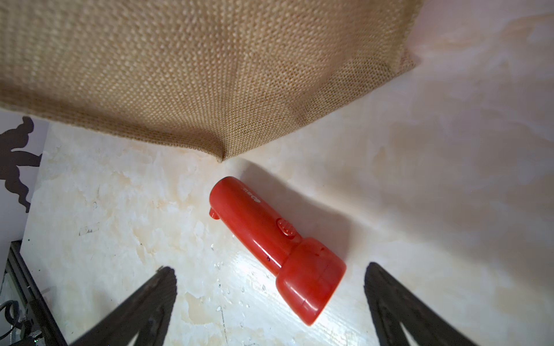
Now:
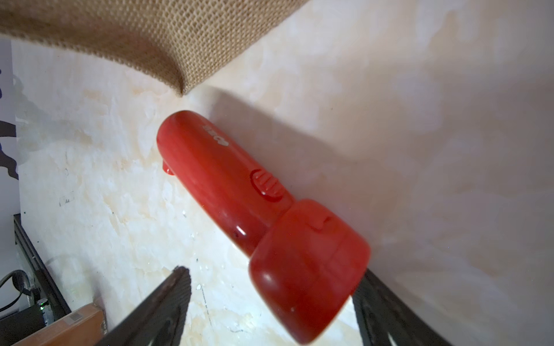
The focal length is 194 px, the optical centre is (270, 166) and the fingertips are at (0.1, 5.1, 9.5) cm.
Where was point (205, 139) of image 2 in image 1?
[244, 197]
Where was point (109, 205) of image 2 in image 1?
[138, 237]
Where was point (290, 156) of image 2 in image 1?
[297, 210]
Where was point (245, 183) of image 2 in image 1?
[272, 226]
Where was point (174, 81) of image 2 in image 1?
[219, 153]
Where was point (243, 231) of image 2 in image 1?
[272, 257]
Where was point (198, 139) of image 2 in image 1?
[239, 197]
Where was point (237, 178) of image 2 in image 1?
[267, 223]
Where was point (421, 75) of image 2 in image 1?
[371, 175]
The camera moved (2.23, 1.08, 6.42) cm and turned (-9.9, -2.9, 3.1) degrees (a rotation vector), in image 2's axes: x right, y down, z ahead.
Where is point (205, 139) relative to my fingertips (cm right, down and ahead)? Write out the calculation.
Match in image 1: (244, 197)
Lens distortion: small
Without the rotation = (244, 197) rotated by (9.9, 2.9, -3.1) degrees = (255, 164)
Parallax in x = 255 − 205 = 50 px
Pixels from centre = 255 − 270 = -15 px
Depth = (focal length × move right − pixels from centre × move ahead) ÷ parallax = (194 × 2.23 − (-15) × 6.42) ÷ 50 = (432.62 − (-96.3)) ÷ 50 = 528.92 ÷ 50 = 10.6 cm
Right of the camera = (x − centre x) × depth ÷ focal length = (205 − 270) × 10.6 ÷ 194 = -3.6 cm
Down from the camera = (y − centre y) × depth ÷ focal length = (139 − 166) × 10.6 ÷ 194 = -1.5 cm
Offset = (right, down, depth) − fingertips = (-3.6, -1.5, 10.6) − (0.1, 5.1, 9.5) = (-3.7, -6.6, 1.1) cm
Between the fingers? no
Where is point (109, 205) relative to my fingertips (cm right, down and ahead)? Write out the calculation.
Match in image 1: (138, 237)
Lens distortion: small
Without the rotation = (138, 237) rotated by (9.9, 2.9, -3.1) degrees = (161, 205)
Parallax in x = 161 − 109 = 52 px
Pixels from centre = 161 − 270 = -109 px
Depth = (focal length × move right − pixels from centre × move ahead) ÷ parallax = (194 × 2.23 − (-109) × 6.42) ÷ 52 = (432.62 − (-699.78)) ÷ 52 = 1132.4 ÷ 52 = 21.8 cm
Right of the camera ≈ -18.1 cm
Down from the camera ≈ 4.1 cm
Offset = (right, down, depth) − fingertips = (-18.1, 4.1, 21.8) − (0.1, 5.1, 9.5) = (-18.2, -1.0, 12.3) cm
Between the fingers? no
